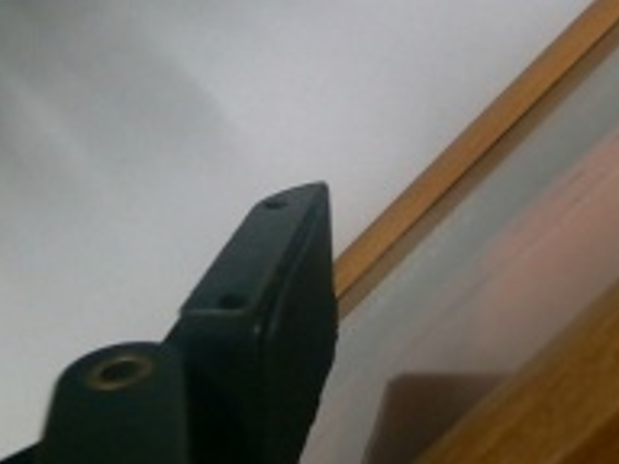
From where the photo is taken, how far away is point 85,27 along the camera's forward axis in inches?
8.71

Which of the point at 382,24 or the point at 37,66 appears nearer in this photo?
the point at 382,24

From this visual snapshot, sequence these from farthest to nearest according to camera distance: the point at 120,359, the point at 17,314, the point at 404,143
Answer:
the point at 17,314 → the point at 404,143 → the point at 120,359

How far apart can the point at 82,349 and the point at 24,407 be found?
2.7 centimetres

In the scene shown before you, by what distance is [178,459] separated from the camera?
60 mm

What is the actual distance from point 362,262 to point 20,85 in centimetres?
12.7

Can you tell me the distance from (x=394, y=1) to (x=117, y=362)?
0.131 metres

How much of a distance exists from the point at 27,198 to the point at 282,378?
0.562 ft

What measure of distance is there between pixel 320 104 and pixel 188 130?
1.60 inches

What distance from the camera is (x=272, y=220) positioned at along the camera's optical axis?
0.096 meters

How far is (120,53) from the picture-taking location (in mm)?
215

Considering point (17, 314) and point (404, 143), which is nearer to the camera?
point (404, 143)

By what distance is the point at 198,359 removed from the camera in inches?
2.97

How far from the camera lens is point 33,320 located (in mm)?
225

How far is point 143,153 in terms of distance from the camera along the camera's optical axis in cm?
21.0

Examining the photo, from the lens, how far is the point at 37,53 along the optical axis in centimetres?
22.9

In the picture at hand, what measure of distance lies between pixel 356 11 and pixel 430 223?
0.064 m

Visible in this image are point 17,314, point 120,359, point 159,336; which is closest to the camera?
point 120,359

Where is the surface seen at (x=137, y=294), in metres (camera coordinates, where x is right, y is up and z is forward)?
(-0.046, -0.017, 0.208)

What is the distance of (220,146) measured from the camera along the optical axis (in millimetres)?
198

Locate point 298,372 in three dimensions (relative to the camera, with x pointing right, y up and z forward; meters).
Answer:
(-0.001, -0.016, 0.084)

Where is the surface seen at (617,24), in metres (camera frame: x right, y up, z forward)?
(0.068, 0.046, 0.144)
